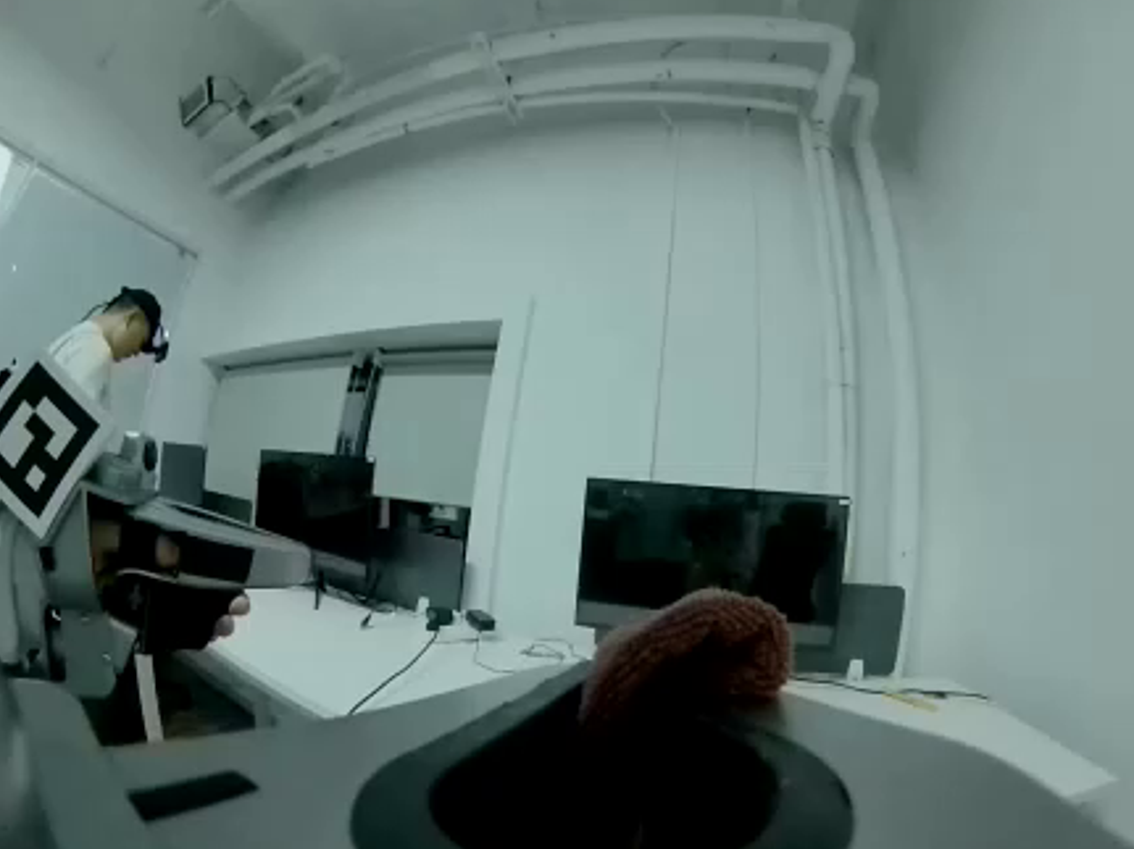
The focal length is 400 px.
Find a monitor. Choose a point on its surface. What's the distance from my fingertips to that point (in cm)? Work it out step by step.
Where the fingertips would meet: pixel (595, 656), depth ≈ 10.7 cm
Monitor: pixel (714, 553), depth ≈ 88.0 cm
Forward = object depth - fingertip depth = 88.0 - 10.7 = 77.3 cm
Right of the fingertips ≈ 22.2 cm
Down from the fingertips ≈ 13.7 cm
Total distance = √(forward² + right² + down²) = √(77.3² + 22.2² + 13.7²) = 81.6 cm
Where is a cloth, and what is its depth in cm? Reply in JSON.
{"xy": [685, 653], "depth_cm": 8.7}
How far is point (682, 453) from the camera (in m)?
1.18
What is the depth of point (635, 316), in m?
1.27
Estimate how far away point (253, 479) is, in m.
1.64
